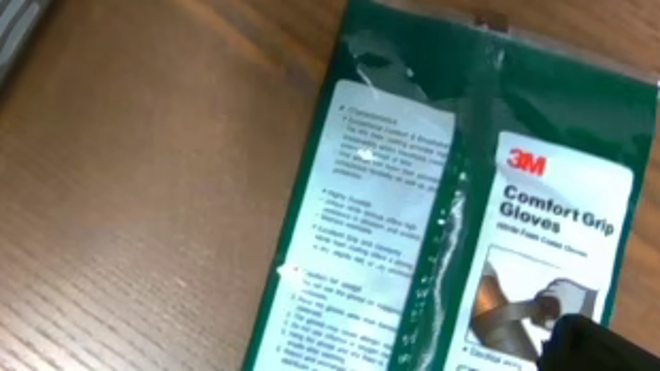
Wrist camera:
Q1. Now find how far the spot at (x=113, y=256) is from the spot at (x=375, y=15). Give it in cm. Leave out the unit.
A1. 15.2

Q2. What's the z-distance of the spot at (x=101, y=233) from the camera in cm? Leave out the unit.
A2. 28.5

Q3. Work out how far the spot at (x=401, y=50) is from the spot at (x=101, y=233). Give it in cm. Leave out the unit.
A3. 14.9

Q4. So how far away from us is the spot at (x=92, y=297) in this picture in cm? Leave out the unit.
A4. 28.4

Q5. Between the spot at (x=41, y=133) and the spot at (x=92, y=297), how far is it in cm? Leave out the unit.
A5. 7.3

